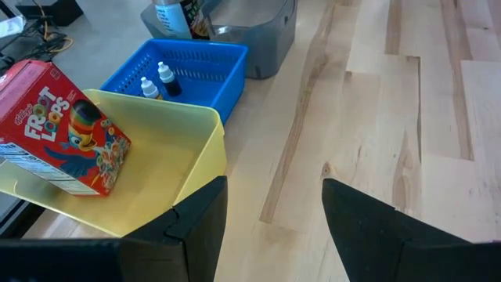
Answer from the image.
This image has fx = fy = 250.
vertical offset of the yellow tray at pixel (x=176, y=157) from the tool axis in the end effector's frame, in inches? 2.3 down
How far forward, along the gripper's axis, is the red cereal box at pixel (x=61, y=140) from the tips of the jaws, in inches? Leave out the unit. 4.3
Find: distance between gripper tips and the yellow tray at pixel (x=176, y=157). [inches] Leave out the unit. 8.0
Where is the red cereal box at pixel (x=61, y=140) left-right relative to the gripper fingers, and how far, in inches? 7.0 to the left
